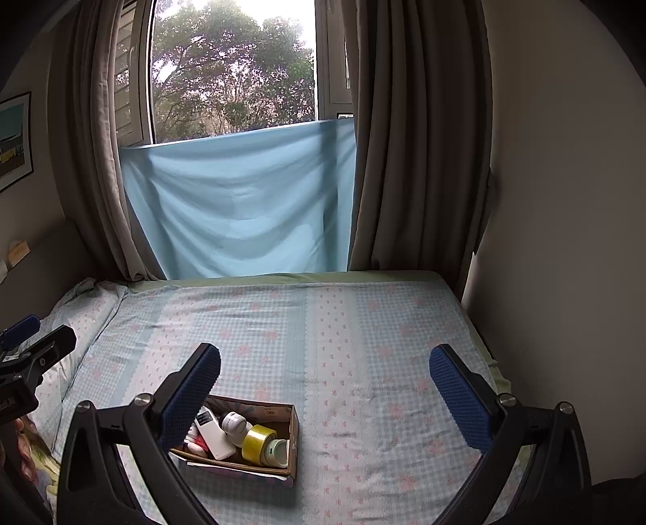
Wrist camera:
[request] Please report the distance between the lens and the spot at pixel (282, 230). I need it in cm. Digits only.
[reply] 117.5
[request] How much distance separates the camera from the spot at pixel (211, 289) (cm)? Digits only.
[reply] 96.3
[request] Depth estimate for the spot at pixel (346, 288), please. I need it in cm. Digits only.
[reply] 94.3
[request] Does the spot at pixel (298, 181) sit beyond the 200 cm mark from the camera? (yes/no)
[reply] No
